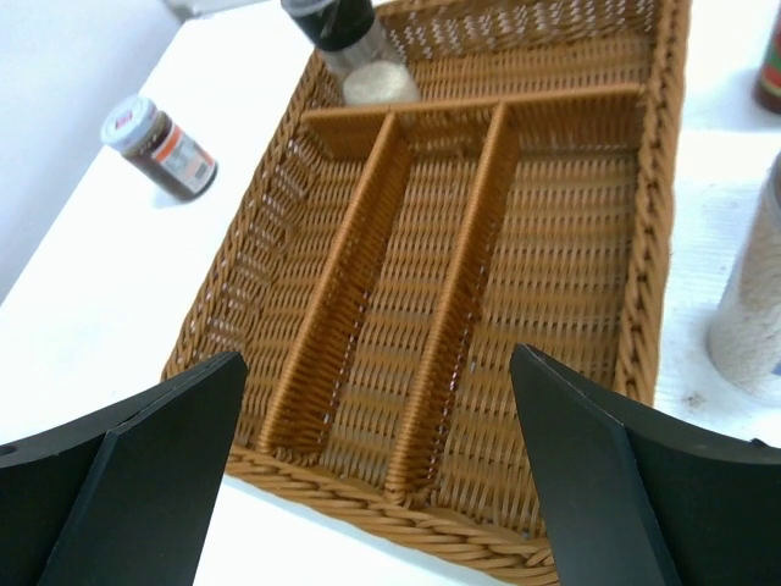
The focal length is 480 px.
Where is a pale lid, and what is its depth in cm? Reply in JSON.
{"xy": [128, 122], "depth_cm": 44.4}
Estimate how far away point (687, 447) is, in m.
0.07
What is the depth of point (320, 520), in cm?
30.4
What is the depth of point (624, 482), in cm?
7.6
